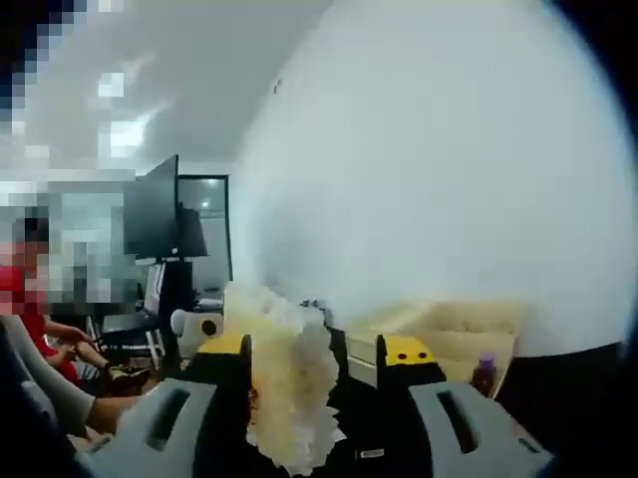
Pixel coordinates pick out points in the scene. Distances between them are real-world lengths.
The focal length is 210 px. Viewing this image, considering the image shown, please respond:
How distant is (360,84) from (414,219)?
55.3 cm

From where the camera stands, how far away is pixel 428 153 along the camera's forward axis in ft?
1.54

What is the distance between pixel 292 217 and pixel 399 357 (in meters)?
1.04

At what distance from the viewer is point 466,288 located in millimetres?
400

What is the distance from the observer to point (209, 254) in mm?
2386

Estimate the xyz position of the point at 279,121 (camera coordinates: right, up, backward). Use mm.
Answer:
(-241, 760, -1217)

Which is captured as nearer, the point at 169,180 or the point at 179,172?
the point at 169,180

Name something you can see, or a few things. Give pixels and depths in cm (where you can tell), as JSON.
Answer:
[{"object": "purple-capped bottle", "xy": [484, 373]}, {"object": "dark monitor", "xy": [151, 209], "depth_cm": 63.5}]

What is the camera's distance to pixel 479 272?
14.63 inches

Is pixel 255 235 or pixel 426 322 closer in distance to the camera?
pixel 426 322

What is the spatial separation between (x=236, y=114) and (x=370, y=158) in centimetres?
157.5

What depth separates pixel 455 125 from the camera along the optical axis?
15.24 inches

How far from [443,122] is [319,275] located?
746mm

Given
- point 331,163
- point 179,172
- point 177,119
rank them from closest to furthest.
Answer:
point 331,163
point 177,119
point 179,172

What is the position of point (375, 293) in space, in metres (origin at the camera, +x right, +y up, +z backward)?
(0.190, -0.179, -0.650)

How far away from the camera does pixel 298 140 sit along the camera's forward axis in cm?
102.1

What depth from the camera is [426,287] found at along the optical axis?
1.629 feet

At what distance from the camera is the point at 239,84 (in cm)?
123.1
